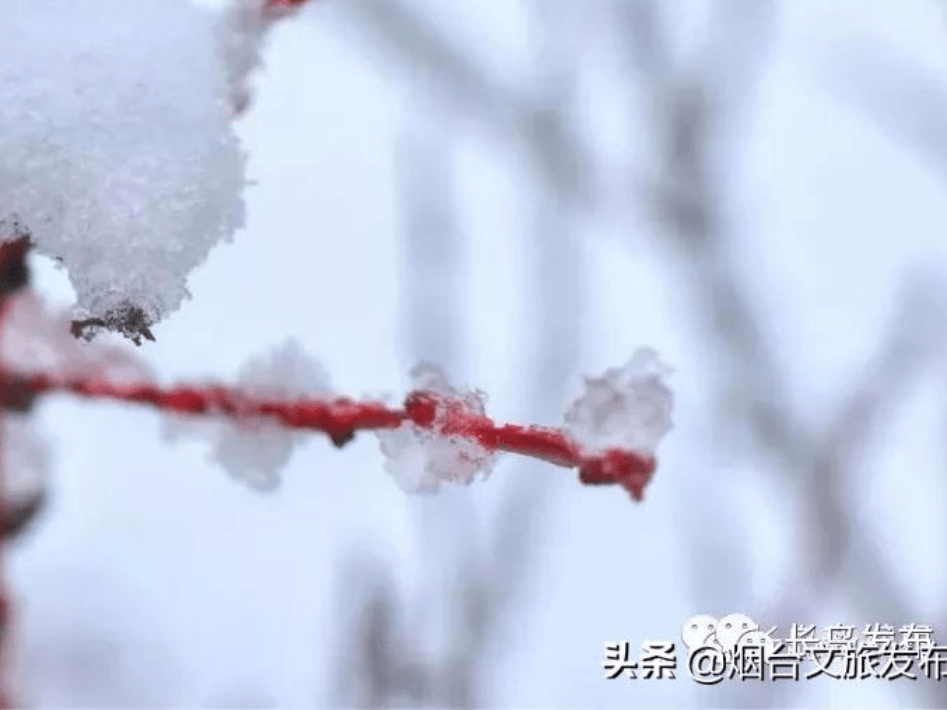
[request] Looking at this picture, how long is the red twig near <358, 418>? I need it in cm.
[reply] 3.9 centimetres
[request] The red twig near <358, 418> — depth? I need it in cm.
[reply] 10.7 centimetres
